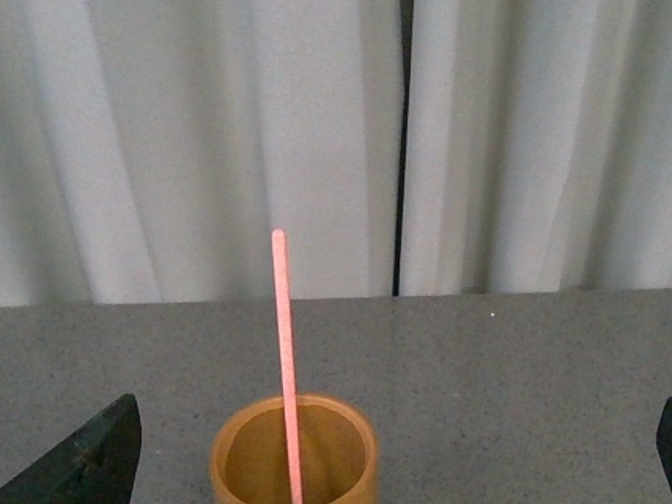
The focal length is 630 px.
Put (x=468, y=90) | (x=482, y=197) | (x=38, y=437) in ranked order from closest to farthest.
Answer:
(x=38, y=437) < (x=468, y=90) < (x=482, y=197)

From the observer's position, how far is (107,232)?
63.0 cm

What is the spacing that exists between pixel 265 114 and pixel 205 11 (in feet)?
0.33

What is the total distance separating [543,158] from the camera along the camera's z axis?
600 millimetres

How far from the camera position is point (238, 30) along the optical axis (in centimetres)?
56.3

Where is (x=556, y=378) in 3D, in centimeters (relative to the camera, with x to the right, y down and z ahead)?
(19.1, 11.0, 54.0)

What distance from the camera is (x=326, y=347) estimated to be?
0.59 m

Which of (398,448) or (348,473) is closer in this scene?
(348,473)

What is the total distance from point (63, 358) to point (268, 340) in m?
0.19

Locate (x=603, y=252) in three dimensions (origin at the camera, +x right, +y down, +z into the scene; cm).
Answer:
(29.9, 0.1, 69.8)

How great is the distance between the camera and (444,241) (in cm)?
63.6

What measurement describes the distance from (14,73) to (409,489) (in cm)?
50.2

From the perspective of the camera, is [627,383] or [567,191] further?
[567,191]

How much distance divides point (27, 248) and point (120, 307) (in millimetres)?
116

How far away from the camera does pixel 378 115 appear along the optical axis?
22.65 inches

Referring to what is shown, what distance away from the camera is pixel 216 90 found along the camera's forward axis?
0.59 m

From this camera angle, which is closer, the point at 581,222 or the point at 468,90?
the point at 468,90

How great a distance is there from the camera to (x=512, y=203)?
0.64 m

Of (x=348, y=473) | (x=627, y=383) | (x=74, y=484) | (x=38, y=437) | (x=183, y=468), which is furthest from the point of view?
(x=627, y=383)

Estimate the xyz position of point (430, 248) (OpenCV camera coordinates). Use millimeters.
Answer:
(95, -4, 636)

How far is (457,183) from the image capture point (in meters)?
0.61

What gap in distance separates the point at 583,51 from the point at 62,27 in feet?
1.45

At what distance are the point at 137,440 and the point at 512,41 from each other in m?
0.56
